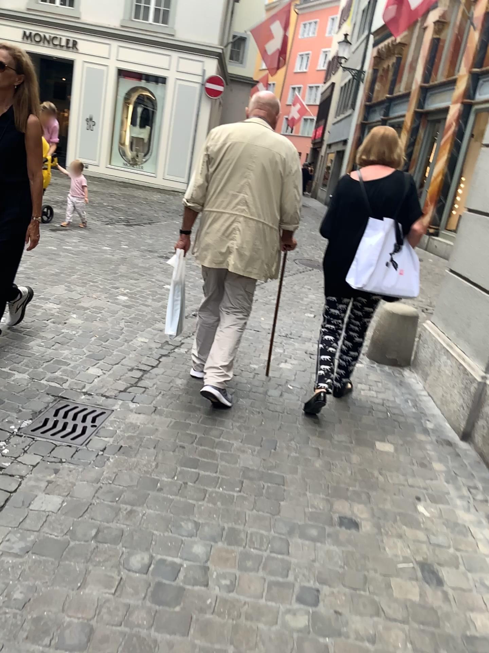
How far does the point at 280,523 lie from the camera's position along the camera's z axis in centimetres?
210

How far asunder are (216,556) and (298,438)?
3.20ft

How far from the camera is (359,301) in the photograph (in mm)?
3037

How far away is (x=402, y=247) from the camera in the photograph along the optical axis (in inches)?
112

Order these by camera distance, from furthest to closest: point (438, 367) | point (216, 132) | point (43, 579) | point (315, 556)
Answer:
point (438, 367) > point (216, 132) > point (315, 556) > point (43, 579)

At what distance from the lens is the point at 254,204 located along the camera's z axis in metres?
2.74

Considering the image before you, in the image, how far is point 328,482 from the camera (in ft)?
7.93

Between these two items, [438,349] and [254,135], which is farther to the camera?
[438,349]

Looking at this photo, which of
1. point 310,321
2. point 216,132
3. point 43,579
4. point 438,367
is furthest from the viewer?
point 310,321

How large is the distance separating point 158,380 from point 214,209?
3.54 ft

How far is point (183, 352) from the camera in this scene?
3670 mm

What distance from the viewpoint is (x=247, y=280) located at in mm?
2990

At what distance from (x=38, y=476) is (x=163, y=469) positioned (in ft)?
1.66

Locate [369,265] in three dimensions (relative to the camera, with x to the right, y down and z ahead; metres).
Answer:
(0.63, -0.27, 2.73)

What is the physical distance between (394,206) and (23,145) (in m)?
1.95

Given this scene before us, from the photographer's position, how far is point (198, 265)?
115 inches

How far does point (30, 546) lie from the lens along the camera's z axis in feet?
5.97

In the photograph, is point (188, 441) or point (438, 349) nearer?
point (188, 441)

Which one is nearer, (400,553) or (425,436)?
(400,553)

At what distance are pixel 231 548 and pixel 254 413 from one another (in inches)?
43.2

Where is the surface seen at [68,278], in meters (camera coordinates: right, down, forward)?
(-1.53, -0.36, 4.73)

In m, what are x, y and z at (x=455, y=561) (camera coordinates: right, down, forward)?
(0.80, 0.91, 2.03)

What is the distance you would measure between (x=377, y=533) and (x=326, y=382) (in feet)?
3.20
